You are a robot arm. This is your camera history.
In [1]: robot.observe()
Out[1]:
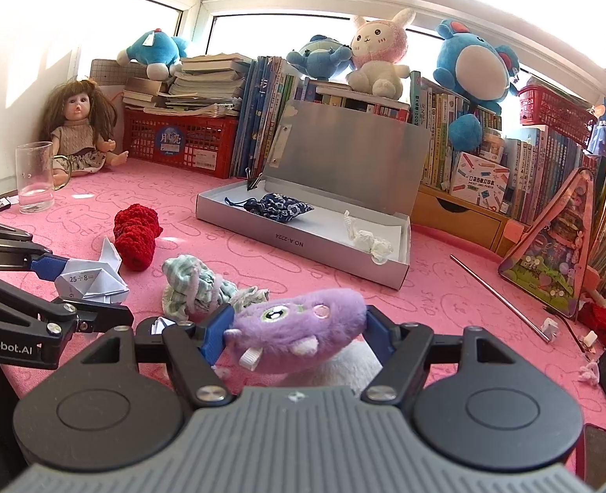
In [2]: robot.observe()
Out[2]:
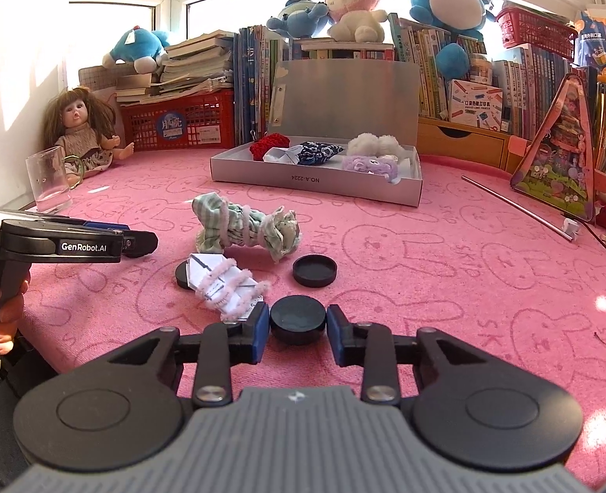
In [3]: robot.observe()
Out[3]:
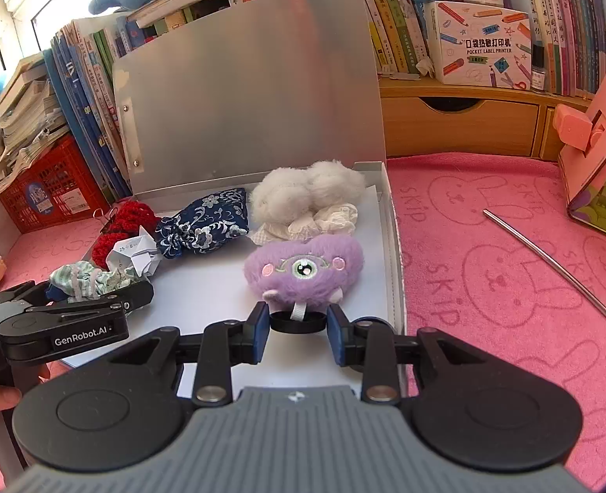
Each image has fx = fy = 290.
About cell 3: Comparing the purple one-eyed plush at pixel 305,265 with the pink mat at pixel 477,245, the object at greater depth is the pink mat.
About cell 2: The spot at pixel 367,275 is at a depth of 22 centimeters.
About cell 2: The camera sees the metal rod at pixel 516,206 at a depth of 35 centimeters.
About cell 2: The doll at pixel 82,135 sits 49 centimeters from the camera.
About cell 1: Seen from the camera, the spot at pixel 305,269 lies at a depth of 33 centimeters.
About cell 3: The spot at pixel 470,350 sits 7 centimeters from the camera.
